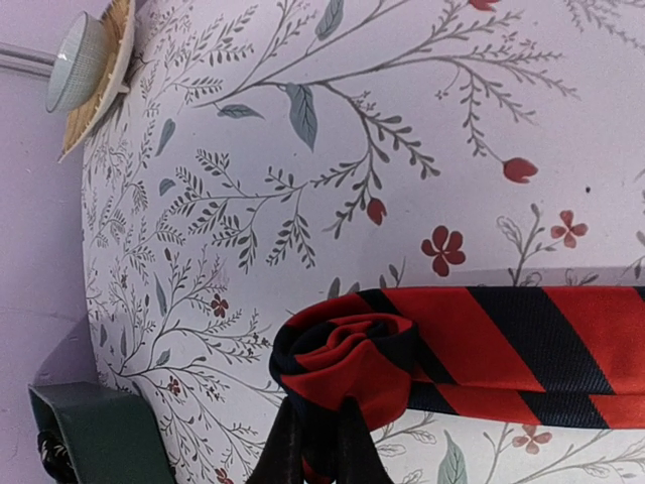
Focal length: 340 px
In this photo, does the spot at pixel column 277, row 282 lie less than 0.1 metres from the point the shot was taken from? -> no
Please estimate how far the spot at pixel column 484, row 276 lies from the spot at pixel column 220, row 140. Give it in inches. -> 6.2 inches
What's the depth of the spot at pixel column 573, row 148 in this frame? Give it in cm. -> 9.1 centimetres
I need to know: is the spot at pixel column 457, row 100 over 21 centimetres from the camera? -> no
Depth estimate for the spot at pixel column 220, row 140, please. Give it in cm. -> 19.1 centimetres
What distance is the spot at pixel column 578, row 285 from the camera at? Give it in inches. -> 3.5 inches
